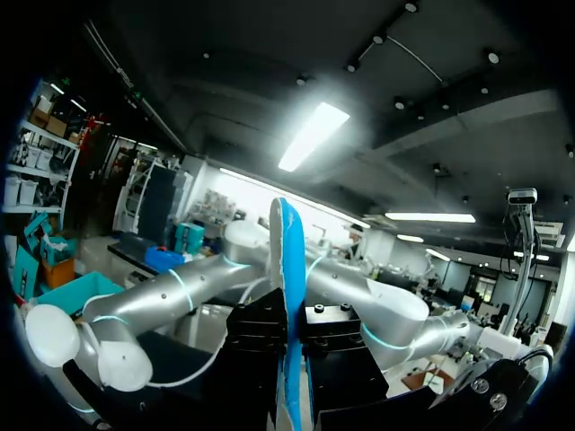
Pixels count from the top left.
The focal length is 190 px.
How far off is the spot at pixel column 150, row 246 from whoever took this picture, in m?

Maybe 1.23m.

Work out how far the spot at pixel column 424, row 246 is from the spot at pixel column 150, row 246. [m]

Close to 7.99m.

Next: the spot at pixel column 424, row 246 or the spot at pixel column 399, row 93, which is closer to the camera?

Should be the spot at pixel column 399, row 93.

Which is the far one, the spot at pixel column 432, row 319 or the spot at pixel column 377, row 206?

The spot at pixel column 377, row 206 is the farther one.

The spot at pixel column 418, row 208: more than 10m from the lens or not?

No.

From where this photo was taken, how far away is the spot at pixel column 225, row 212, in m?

It's about 6.31m away.

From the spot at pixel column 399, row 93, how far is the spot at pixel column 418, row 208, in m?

About 4.05m.

